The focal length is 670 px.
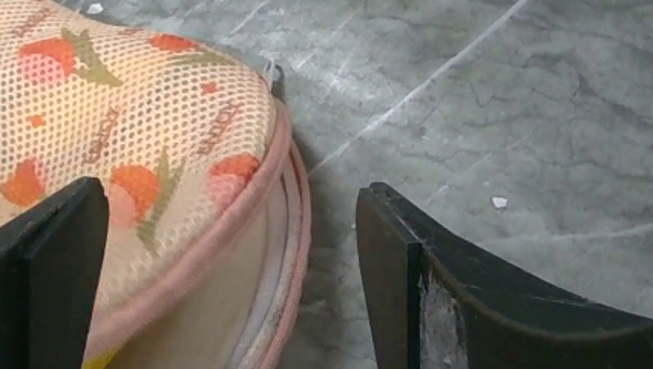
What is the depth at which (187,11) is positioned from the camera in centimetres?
28.3

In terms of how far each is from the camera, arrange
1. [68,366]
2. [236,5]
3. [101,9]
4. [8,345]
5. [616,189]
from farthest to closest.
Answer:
[101,9] → [236,5] → [616,189] → [68,366] → [8,345]

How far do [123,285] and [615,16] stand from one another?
0.181 meters

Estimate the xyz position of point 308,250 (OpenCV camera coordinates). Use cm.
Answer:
(-0.7, 2.2, 23.6)

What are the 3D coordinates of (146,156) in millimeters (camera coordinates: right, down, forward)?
(-60, -9, 216)

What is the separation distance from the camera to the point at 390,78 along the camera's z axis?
0.245 m

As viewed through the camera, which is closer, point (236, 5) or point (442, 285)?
point (442, 285)

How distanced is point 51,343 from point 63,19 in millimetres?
194

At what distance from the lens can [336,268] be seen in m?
0.231

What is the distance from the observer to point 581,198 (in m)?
0.215

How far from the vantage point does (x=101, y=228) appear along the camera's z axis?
140 mm

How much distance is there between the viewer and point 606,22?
22.9 centimetres

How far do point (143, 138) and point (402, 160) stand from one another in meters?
0.089

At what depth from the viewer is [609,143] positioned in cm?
21.8

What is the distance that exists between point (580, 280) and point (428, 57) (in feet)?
0.296

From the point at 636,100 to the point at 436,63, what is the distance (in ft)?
0.213

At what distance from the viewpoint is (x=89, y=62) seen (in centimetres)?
24.0

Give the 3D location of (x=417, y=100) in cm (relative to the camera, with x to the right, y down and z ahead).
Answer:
(3.2, -3.0, 24.0)

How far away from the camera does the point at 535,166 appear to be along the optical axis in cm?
22.2

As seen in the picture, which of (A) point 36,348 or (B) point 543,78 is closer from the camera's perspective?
(A) point 36,348

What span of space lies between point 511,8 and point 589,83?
0.127ft

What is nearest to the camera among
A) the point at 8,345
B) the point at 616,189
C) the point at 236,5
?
the point at 8,345

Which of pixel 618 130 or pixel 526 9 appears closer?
pixel 618 130
